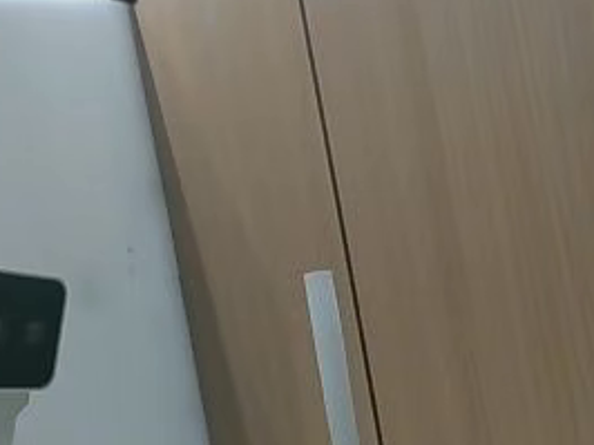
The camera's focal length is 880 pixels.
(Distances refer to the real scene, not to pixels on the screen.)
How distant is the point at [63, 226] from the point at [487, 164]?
~535 millimetres
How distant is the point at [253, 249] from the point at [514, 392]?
~342 millimetres
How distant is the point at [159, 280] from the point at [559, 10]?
~600 millimetres
